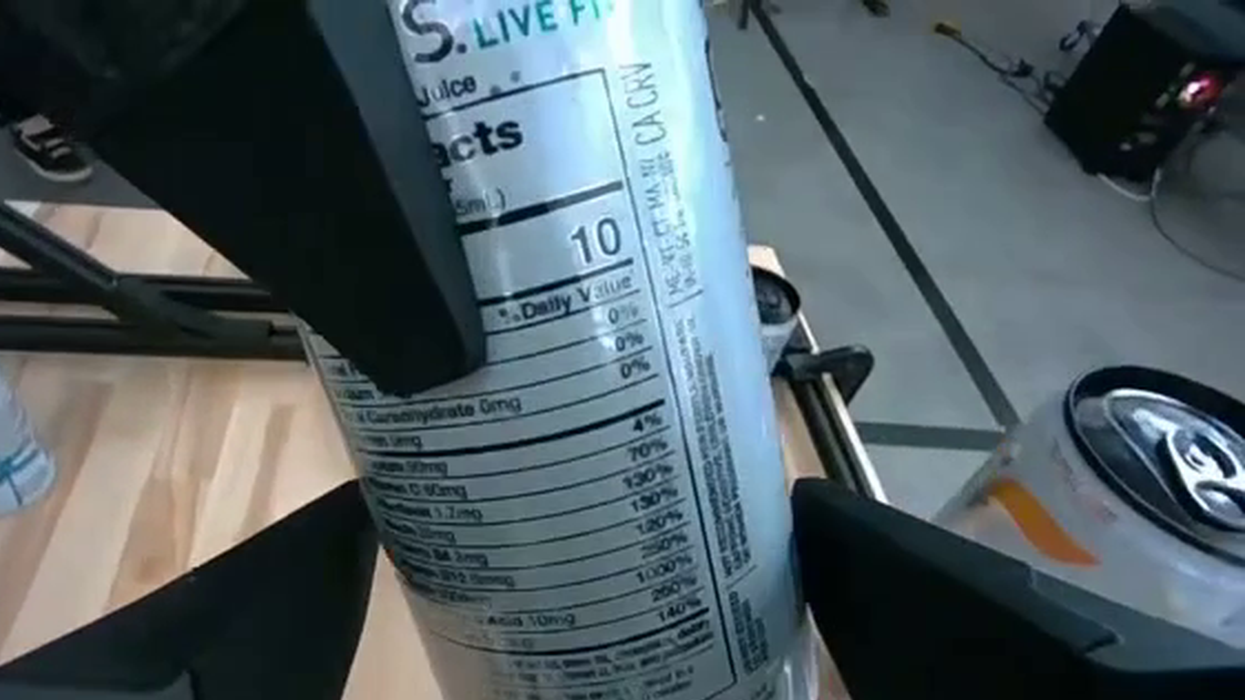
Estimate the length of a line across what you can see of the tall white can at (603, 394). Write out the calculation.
Physical span ~ 5.0 cm
Endpoints: (346, 435), (764, 370)
Span in pixels = sqrt((764 - 346)**2 + (435 - 370)**2) = 423 px
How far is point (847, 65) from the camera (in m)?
3.23
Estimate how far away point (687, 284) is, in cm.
7.6
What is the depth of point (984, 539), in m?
0.17
